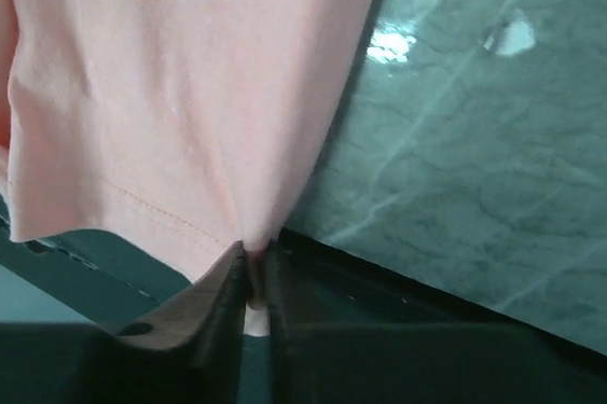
**Question:** In the direction the gripper is pointing, how far off is the pink cloth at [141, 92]? Tell me briefly.
**Answer:** Still 4.3 cm.

**Question:** Is the pink cloth further left than the gripper is? Write 1 for yes and 0 for no.
**Answer:** 1

